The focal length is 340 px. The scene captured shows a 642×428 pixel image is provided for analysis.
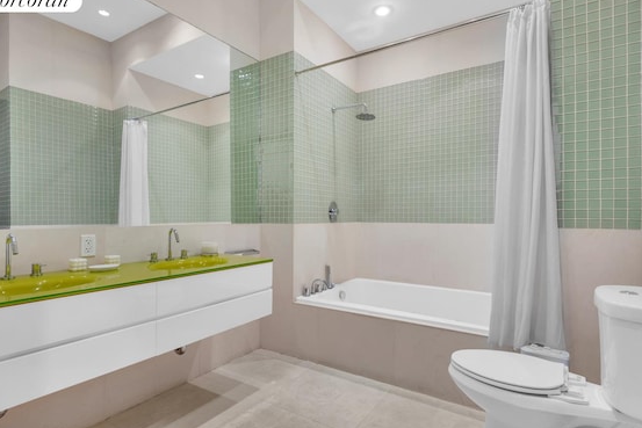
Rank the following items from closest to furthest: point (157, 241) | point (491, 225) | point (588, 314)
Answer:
point (588, 314), point (157, 241), point (491, 225)

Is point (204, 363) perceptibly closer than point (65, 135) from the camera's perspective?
No

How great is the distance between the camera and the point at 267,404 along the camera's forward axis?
1.92 m

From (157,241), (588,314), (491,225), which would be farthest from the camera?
(491,225)

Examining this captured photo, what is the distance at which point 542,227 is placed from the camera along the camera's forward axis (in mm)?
1672

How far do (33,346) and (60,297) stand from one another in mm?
159

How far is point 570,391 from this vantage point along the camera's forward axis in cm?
118

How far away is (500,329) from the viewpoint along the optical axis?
5.70 feet

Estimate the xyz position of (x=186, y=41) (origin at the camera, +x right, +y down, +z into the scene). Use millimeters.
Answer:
(-860, -1106, 2183)

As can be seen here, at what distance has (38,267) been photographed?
4.81ft

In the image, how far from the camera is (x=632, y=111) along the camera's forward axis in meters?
1.53

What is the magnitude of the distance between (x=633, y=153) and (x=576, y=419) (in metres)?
1.19

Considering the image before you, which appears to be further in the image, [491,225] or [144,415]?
[491,225]

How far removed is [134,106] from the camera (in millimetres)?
1896

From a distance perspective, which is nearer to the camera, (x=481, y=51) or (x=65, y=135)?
(x=65, y=135)

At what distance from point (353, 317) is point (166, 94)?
1.84m

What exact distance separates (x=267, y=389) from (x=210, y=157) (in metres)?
1.57

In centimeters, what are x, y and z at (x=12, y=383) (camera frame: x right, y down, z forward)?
(-94, 52, 105)

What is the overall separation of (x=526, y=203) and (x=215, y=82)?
2092mm

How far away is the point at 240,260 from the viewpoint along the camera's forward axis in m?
2.04

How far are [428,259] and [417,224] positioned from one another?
319 mm

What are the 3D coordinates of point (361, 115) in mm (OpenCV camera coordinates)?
(386, -934, 3200)

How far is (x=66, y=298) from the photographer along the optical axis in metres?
1.17
